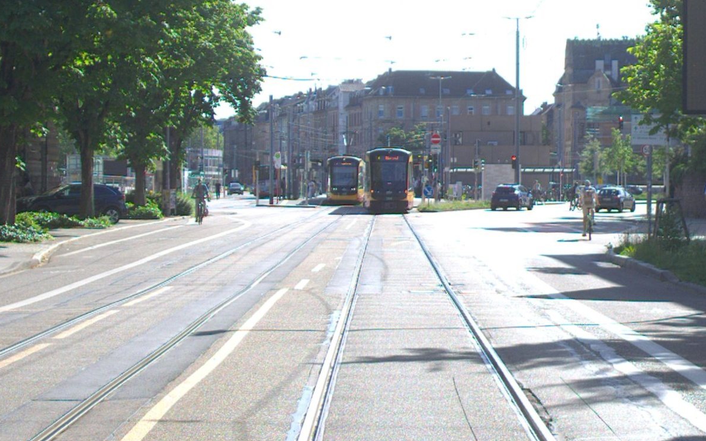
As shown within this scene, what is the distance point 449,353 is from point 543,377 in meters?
2.21

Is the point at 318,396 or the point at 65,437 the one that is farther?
the point at 318,396

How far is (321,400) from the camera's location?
14168 millimetres

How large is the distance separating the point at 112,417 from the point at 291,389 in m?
2.04

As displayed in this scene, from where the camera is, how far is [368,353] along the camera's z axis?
1801cm

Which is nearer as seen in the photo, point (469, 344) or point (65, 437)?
point (65, 437)

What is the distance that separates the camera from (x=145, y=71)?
7216 centimetres

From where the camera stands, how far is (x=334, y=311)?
78.0 feet

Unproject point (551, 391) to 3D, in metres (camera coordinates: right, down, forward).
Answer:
(1.46, 1.25, 14.87)

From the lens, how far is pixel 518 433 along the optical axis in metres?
12.3

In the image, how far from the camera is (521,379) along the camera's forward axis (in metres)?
15.9

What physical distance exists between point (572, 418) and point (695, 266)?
74.9 feet

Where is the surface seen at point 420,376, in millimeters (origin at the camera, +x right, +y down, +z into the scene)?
(531, 1214, 15880)

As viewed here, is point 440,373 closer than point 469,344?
Yes

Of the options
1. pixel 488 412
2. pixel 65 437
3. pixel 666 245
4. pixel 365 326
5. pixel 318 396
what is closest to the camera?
pixel 65 437

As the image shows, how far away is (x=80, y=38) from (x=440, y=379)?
144 feet

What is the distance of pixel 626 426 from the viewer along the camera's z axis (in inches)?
497

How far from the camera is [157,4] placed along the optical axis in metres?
54.5

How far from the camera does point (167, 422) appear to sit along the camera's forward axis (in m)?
12.8

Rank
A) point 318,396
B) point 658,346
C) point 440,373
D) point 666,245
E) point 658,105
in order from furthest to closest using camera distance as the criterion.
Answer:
point 658,105
point 666,245
point 658,346
point 440,373
point 318,396

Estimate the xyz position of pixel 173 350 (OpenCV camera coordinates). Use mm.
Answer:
(-1654, 1190, 18849)

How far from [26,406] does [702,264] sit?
23.2 metres

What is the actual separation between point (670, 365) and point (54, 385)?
4.95m
